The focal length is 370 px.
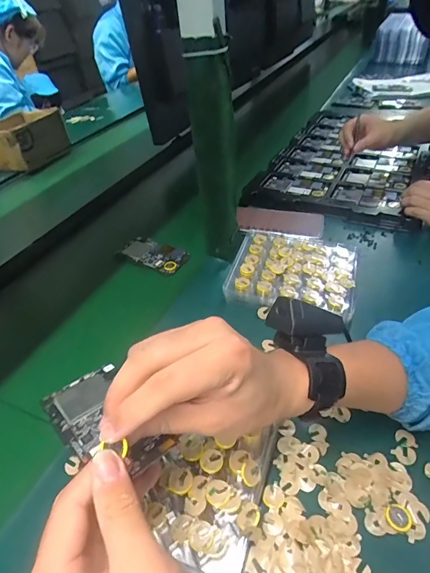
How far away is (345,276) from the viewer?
505 mm

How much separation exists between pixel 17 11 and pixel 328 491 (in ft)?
5.22

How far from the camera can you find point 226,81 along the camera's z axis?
1.438 ft

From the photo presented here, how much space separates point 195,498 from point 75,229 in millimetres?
901

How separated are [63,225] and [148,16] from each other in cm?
55.3

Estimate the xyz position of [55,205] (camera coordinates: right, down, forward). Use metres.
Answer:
(-0.427, -0.217, 0.997)

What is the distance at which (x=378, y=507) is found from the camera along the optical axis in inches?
12.68

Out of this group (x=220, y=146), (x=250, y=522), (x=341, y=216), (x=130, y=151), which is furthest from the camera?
(x=130, y=151)

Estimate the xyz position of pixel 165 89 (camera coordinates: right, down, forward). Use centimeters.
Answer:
(-10.8, -43.2, 81.4)

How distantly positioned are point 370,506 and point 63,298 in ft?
3.16

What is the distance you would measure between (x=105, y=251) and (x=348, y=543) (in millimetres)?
906

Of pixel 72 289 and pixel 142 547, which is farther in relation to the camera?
pixel 72 289

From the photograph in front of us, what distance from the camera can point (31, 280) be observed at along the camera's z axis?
41.21 inches

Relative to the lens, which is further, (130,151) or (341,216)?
(130,151)

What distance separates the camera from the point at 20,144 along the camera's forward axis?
3.059 ft

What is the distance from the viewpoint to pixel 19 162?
0.94 metres

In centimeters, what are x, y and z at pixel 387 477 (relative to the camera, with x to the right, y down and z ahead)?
(15.7, 17.4, 33.7)

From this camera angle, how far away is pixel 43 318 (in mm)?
1078

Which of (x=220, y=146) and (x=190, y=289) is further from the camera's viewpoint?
(x=190, y=289)

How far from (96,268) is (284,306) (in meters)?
0.85

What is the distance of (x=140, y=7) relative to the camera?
2.450 feet

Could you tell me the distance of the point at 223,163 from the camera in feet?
1.67

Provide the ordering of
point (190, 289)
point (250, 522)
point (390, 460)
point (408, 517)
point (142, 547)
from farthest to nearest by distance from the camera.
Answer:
point (190, 289) > point (390, 460) > point (408, 517) > point (250, 522) > point (142, 547)
